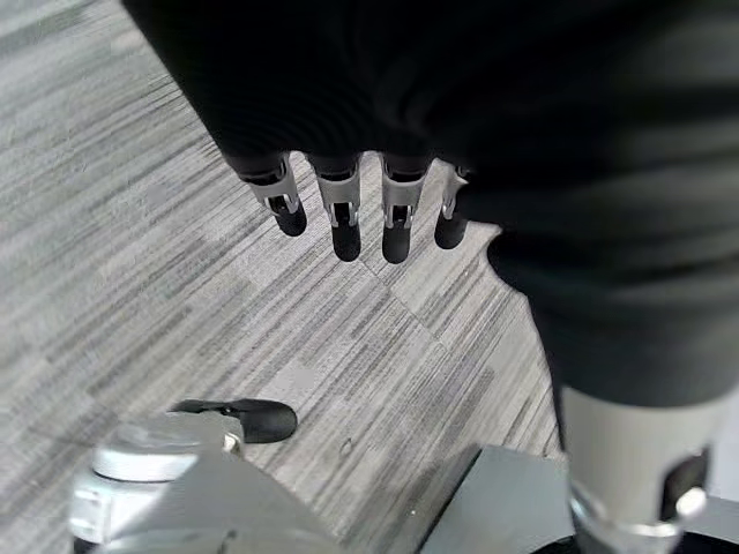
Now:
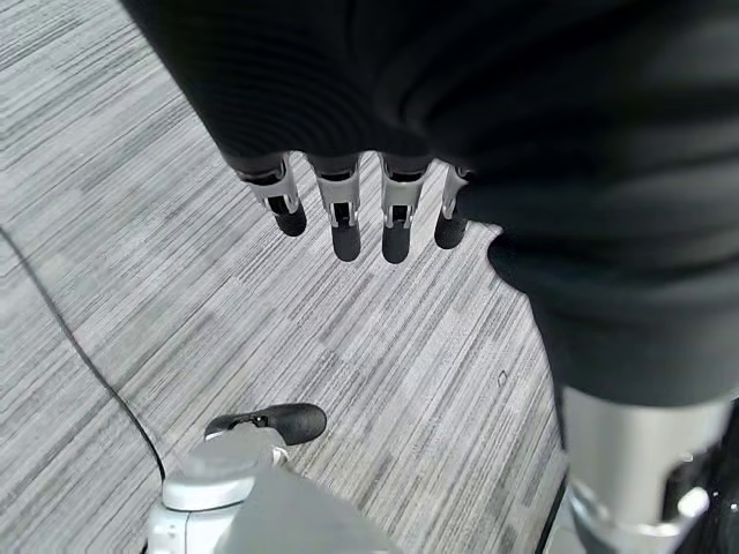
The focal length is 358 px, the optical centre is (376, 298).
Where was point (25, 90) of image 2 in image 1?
out of view
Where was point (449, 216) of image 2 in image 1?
on the gripper
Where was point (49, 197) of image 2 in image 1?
out of view
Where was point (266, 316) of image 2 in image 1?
[11, 355]
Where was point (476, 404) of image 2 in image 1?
[303, 481]
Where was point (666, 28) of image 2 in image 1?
on the gripper
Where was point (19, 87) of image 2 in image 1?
out of view
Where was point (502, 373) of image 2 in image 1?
[348, 442]
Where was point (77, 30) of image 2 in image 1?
out of view
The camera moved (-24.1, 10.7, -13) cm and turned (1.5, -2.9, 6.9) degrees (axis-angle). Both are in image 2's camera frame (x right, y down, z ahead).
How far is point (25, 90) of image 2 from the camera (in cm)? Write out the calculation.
In image 1: out of view, so can't triangulate
Estimated depth ≈ 55.9 cm
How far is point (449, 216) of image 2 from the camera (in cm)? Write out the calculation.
In image 1: it moves with the camera, so can't triangulate
Estimated depth ≈ 14.8 cm
